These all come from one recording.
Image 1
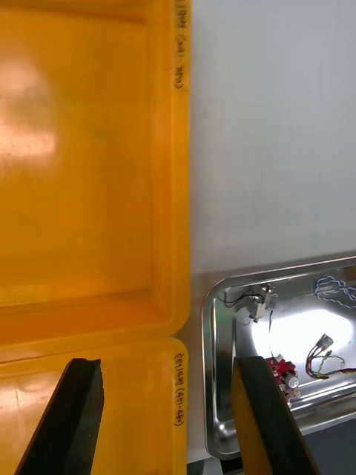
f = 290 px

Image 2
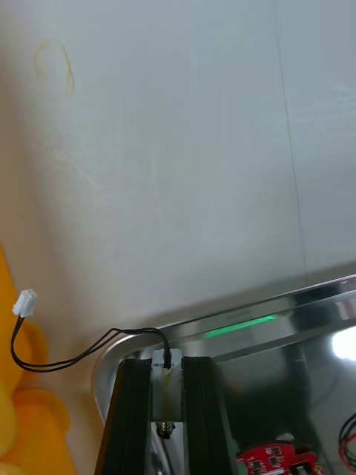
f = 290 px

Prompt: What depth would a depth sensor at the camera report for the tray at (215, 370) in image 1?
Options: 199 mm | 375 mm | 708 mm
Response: 375 mm

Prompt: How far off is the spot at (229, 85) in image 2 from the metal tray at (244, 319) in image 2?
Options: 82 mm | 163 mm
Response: 163 mm

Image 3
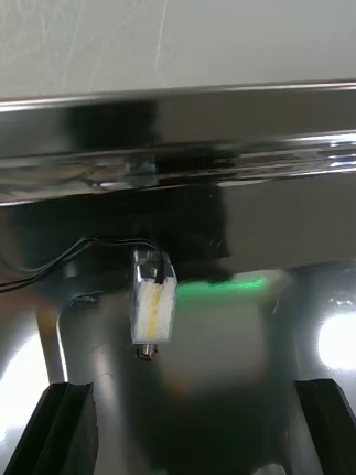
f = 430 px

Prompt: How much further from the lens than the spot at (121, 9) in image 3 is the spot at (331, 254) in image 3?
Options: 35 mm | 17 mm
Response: 35 mm

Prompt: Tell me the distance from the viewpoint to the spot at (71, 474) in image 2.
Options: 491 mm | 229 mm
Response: 229 mm

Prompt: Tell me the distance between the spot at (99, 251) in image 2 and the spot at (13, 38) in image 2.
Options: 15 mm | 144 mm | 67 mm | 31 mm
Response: 144 mm

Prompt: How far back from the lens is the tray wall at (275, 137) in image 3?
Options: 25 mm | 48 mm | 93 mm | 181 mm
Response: 93 mm

